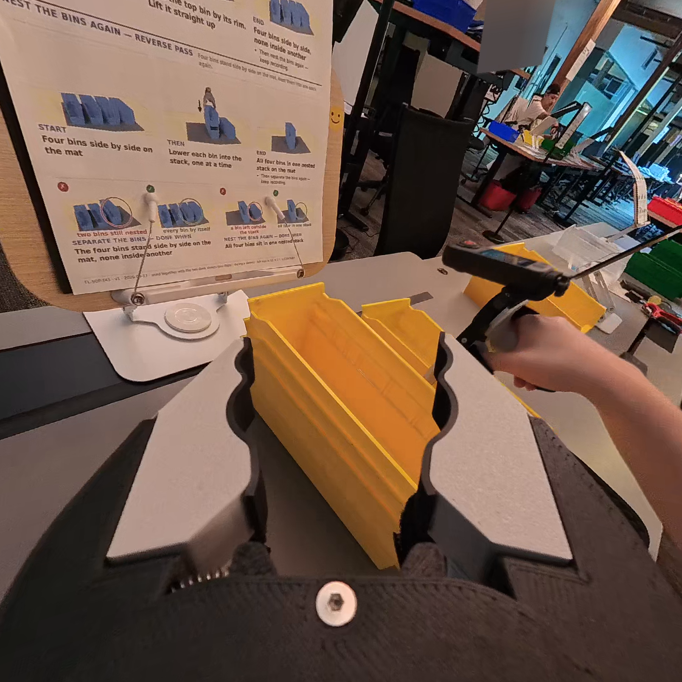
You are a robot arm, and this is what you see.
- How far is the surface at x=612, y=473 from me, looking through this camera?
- About 57.2 centimeters.
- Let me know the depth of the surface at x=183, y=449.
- About 8.0 centimeters.
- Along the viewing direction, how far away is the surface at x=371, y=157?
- About 408.9 centimeters.
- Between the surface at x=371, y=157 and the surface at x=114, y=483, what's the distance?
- About 455.5 centimeters.
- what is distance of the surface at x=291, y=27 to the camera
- About 35.3 centimeters.
